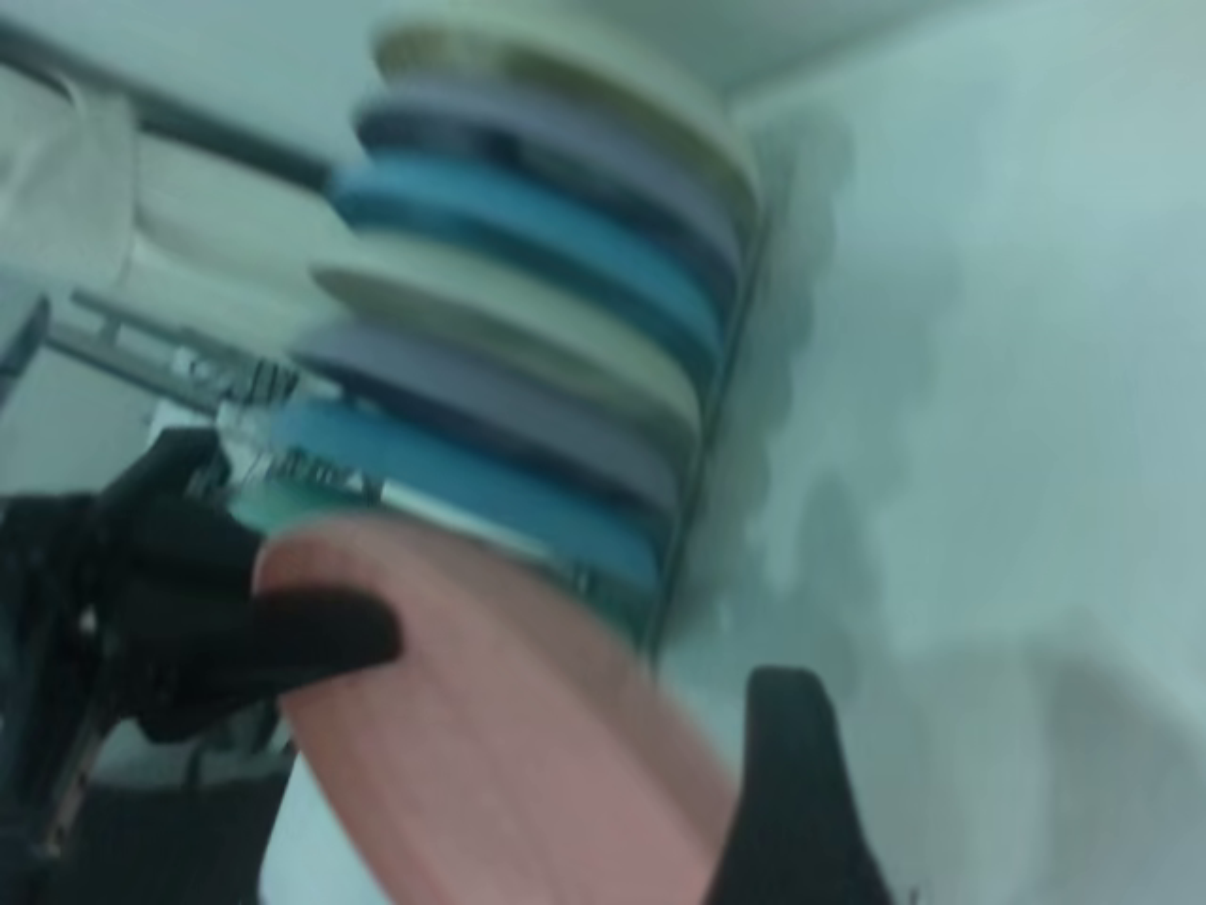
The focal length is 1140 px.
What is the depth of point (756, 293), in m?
0.57
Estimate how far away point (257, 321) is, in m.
1.01
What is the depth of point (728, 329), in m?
0.54
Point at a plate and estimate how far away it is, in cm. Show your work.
Pixel: (472, 206)
Endpoints: (360, 166), (721, 334)
Size in the image = √((721 − 360)² + (334 − 166)²) = 398 px
True size ≈ 17.0 cm
Depth = focal length × true size ÷ size in the image = 1140 × 17.0 ÷ 398 = 48.7 cm
